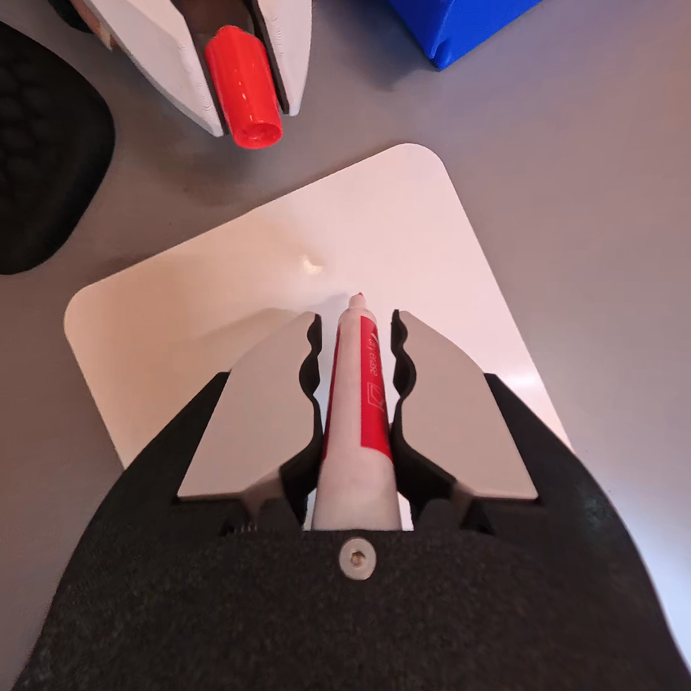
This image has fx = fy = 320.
How far does the white whiteboard at column 225, row 277 lie from the point of view of this shot, in centimeters? Digits only. -> 18.0
Let me check the distance from the cap at column 245, row 89 to the uncapped red-and-white marker at column 358, row 400. Use centimeters. Digits only. -> 9.3
What depth does the camera see the cap at column 245, row 89 at, in centimeters? Digits only. -> 9.0
